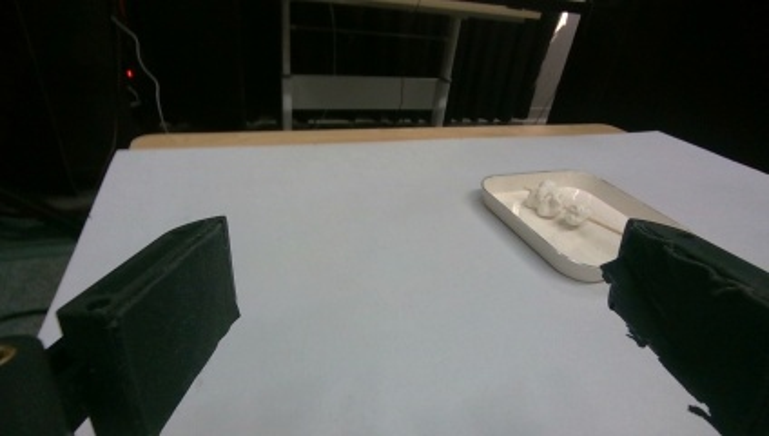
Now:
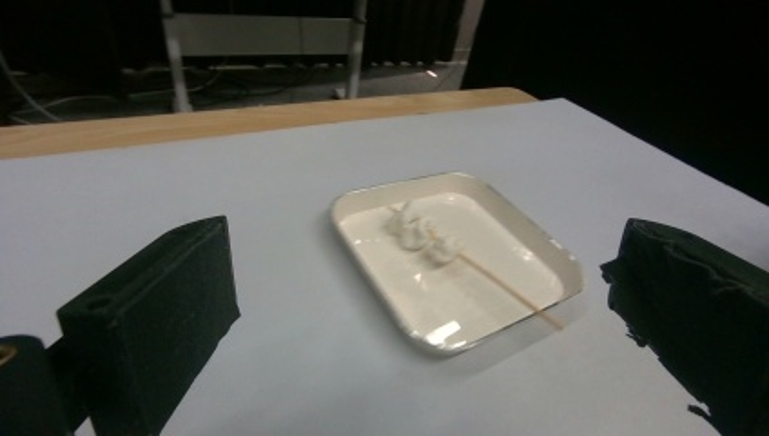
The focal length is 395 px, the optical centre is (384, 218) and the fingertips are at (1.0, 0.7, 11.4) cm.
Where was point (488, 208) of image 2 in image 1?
[604, 198]
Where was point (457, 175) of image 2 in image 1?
[576, 173]
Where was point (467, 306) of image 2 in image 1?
[599, 255]
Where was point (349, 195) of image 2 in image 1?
[493, 178]
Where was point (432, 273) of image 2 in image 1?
[565, 233]
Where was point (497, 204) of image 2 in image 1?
[613, 194]
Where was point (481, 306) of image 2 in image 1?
[609, 255]
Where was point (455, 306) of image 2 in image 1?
[591, 254]
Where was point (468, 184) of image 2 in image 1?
[585, 180]
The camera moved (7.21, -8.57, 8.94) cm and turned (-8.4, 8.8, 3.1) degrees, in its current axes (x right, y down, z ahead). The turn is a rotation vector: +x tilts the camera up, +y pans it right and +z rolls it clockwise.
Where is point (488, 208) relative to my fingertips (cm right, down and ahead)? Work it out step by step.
In image 1: (604, 198)
Lens distortion: small
Without the rotation = (604, 198) rotated by (8.4, -8.8, -3.1) degrees = (531, 133)
Shift in y = 133 − 208 = -75 px
Pixels from centre = 133 − 218 = -85 px
Depth = (focal length × move down − pixels from centre × move ahead) ÷ shift = (395 × (-8.57) − (-85) × 8.94) ÷ (-75) = (-3385.15 − (-759.9)) ÷ (-75) = -2625.25 ÷ (-75) = 35.0 cm
Right of the camera = (x − centre x) × depth ÷ focal length = (488 − 384) × 35.0 ÷ 395 = 9.2 cm
Down from the camera = (y − centre y) × depth ÷ focal length = (208 − 218) × 35.0 ÷ 395 = -0.9 cm
From the fingertips = (right, down, depth) − fingertips = (9.2, -0.9, 35.0) − (1.0, 0.7, 11.4) = (8.2, -1.6, 23.6) cm
If I closed now, would that point be between the fingertips? no
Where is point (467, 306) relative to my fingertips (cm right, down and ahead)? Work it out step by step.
In image 1: (599, 255)
Lens distortion: small
Without the rotation = (599, 255) rotated by (8.4, -8.8, -3.1) degrees = (526, 187)
Shift in y = 187 − 306 = -119 px
Pixels from centre = 187 − 218 = -31 px
Depth = (focal length × move down − pixels from centre × move ahead) ÷ shift = (395 × (-8.57) − (-31) × 8.94) ÷ (-119) = (-3385.15 − (-277.14)) ÷ (-119) = -3108.01 ÷ (-119) = 26.1 cm
Right of the camera = (x − centre x) × depth ÷ focal length = (467 − 384) × 26.1 ÷ 395 = 5.5 cm
Down from the camera = (y − centre y) × depth ÷ focal length = (306 − 218) × 26.1 ÷ 395 = 5.8 cm
From the fingertips = (right, down, depth) − fingertips = (5.5, 5.8, 26.1) − (1.0, 0.7, 11.4) = (4.5, 5.1, 14.7) cm
If I closed now, would that point be between the fingertips? no
